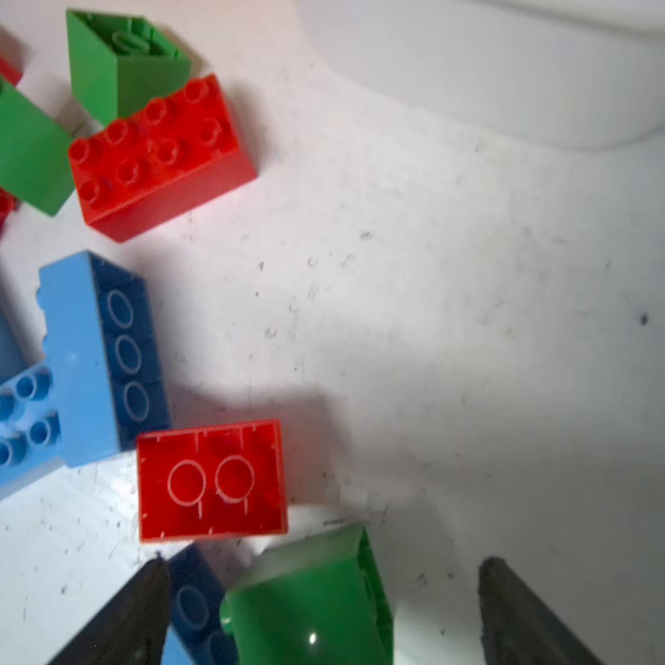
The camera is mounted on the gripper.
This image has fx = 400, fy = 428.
Operator: If this image were a map with north pointing down, which of the green cube at (131, 67) or the blue sloped brick at (99, 344) would lie further north?
A. the blue sloped brick B. the green cube
Robot: A
Operator: Would shifting the gripper to the left, as the camera sees it, shrink its sideways misalignment with the green cube at (131, 67)?
A. yes B. no
Robot: A
